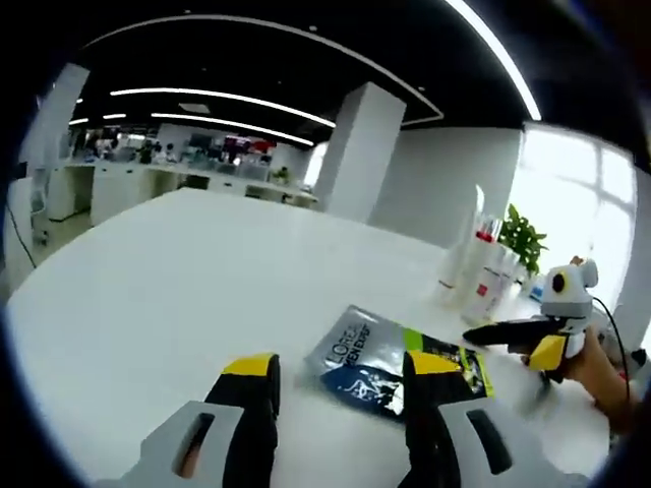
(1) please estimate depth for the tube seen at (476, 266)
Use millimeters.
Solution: 318 mm
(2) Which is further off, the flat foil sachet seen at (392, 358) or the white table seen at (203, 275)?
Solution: the white table
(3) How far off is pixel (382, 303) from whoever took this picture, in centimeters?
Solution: 25.6 cm
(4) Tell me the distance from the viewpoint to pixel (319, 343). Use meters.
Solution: 0.154 m
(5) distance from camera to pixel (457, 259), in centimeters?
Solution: 28.1 cm
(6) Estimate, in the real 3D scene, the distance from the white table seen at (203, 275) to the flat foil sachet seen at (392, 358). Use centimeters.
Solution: 19.1 cm
